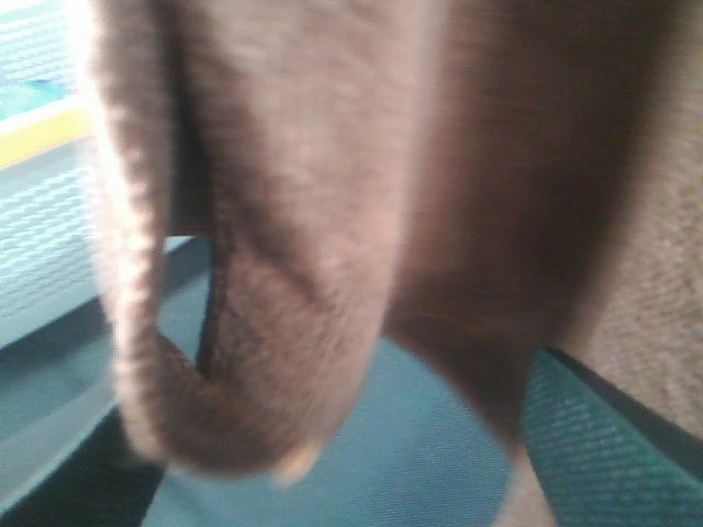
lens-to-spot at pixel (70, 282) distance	0.449 m.
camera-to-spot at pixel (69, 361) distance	0.460 m.
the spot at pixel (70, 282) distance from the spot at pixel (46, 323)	0.045 m.
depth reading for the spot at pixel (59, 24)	0.586 m.
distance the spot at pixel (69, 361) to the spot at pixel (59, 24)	0.361 m.
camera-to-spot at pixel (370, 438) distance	0.436 m.
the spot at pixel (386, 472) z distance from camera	0.418 m.
